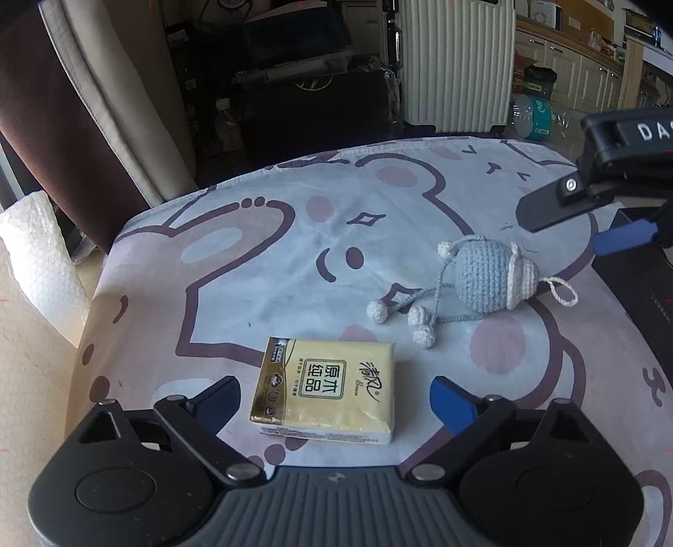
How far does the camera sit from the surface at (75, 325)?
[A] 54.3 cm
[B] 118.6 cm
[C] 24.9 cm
[C]
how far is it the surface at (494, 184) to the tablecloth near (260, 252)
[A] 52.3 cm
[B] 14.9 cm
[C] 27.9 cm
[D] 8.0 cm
[C]
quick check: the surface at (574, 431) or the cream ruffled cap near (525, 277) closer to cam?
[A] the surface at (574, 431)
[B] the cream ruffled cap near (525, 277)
[A]
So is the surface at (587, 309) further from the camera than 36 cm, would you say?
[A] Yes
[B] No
[B]
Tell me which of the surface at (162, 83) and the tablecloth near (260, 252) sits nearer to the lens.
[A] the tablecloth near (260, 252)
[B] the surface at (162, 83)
[A]
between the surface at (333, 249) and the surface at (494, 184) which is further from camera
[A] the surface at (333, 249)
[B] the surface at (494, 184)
[B]
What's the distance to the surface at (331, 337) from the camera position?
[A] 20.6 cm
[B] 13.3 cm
[A]
